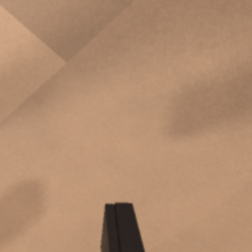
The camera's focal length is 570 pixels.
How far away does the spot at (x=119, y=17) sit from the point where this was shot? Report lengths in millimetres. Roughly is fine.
Depth: 128 millimeters.

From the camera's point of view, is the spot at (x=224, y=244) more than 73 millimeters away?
yes

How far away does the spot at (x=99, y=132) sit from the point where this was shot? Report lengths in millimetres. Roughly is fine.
Looks like 146 millimeters.

